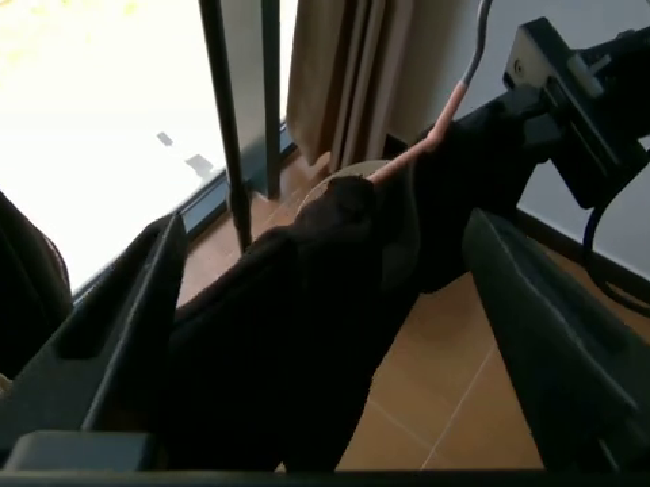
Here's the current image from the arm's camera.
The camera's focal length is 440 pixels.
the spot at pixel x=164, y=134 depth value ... 120 centimeters.
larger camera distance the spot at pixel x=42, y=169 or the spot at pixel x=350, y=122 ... The spot at pixel x=350, y=122.
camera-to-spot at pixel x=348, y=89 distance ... 131 centimeters.
